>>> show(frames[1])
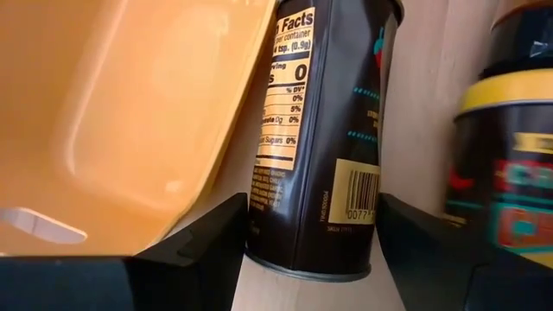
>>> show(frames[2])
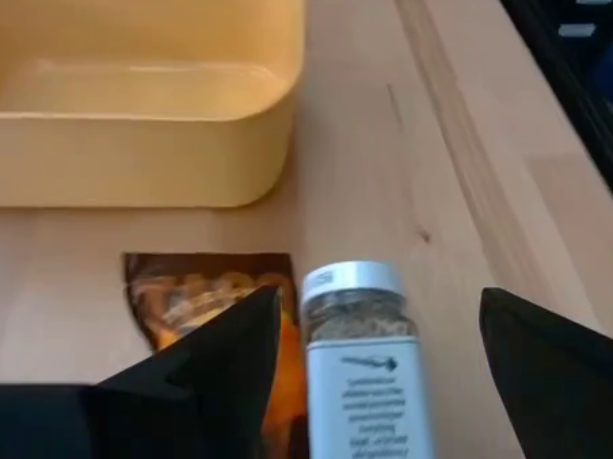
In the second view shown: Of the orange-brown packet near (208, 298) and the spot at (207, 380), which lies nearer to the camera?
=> The spot at (207, 380).
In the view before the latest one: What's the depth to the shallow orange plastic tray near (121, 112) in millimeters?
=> 141 millimetres.
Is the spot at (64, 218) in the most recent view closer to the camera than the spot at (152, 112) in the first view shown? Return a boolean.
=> False
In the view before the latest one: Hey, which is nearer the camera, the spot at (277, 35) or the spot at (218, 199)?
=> The spot at (277, 35).
